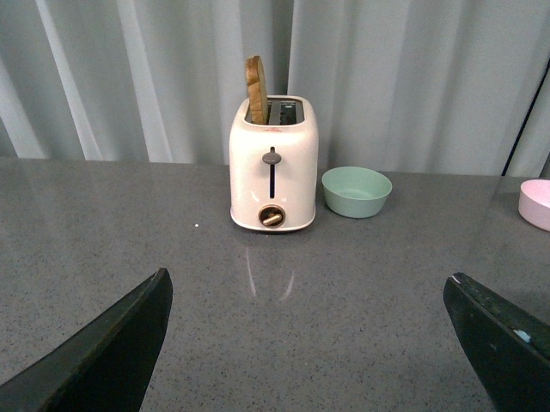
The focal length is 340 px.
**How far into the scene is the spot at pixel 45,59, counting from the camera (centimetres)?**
66.2 centimetres from the camera.

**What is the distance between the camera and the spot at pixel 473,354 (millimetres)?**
I'd say 87 millimetres.

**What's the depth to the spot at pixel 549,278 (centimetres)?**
45.9 centimetres, roughly.

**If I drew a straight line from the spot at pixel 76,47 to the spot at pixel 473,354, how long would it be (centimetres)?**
Roughly 76.7 centimetres in a straight line.

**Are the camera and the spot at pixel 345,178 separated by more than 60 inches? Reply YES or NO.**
NO.

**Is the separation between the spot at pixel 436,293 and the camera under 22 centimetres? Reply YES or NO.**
NO.

